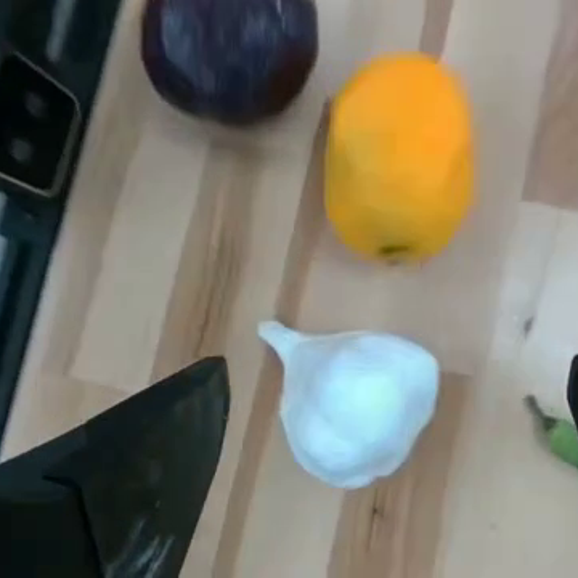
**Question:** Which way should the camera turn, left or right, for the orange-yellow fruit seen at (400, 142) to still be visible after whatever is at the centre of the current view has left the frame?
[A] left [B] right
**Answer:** [B]

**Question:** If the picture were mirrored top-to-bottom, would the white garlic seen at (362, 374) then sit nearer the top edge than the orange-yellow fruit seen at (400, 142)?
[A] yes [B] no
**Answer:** [A]

